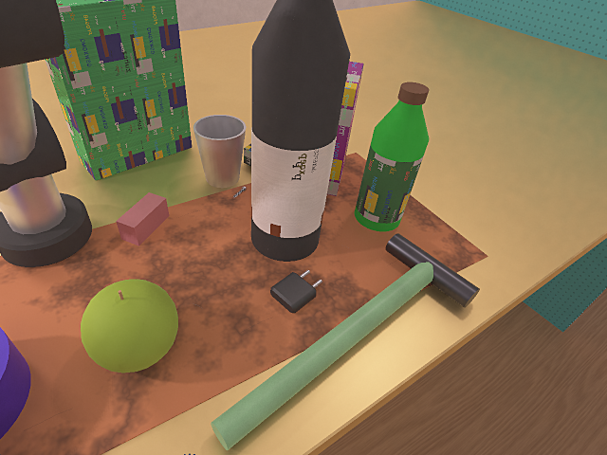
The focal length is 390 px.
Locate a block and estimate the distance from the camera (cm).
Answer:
(142, 219), 46.2 cm

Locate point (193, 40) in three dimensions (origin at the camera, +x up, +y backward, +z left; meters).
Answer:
(0.500, -1.032, 0.294)

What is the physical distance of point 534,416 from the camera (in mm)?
1301

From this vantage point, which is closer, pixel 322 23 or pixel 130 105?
pixel 322 23

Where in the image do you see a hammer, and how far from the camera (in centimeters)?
(342, 338), 37.7 centimeters

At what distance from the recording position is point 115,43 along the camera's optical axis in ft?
1.56

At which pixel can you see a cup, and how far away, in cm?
[220,152], 52.3 cm

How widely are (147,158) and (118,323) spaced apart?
354 mm

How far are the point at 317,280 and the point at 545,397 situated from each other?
129.2cm

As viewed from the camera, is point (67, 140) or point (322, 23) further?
point (67, 140)

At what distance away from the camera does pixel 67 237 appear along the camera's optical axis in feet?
1.41

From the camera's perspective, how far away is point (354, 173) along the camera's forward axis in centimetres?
62.9

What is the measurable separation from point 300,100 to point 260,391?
25.0 cm

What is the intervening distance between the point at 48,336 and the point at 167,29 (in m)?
0.40

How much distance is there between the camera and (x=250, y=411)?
1.041 ft

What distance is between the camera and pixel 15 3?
0.21 metres

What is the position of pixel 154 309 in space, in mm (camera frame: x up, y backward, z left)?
(-70, -327, 128)

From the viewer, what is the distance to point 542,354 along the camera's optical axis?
1478 millimetres

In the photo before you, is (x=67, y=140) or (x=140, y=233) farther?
(x=67, y=140)

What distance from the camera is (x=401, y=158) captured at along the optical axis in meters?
0.46
